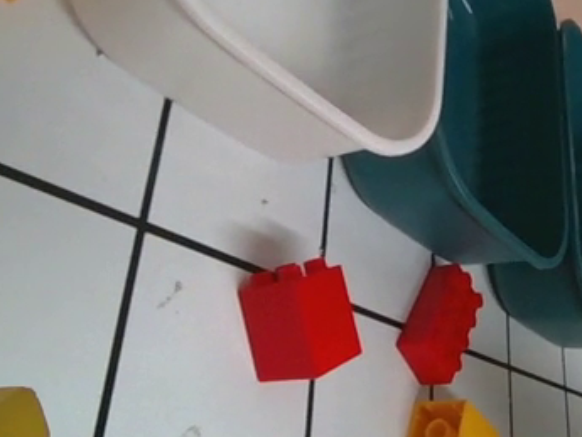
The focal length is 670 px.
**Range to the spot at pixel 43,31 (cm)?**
23.3 cm

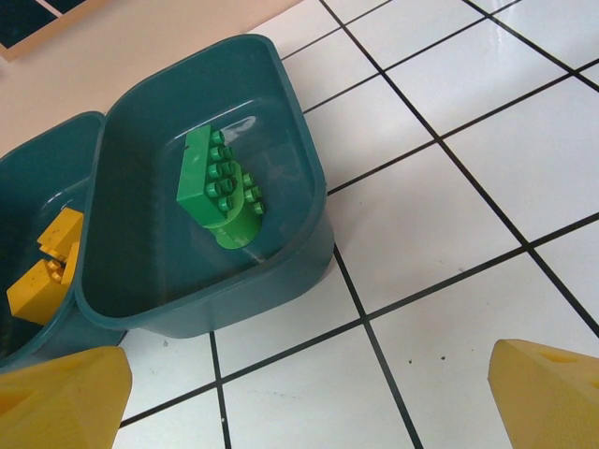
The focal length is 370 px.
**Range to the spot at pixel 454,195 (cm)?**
23.8 cm

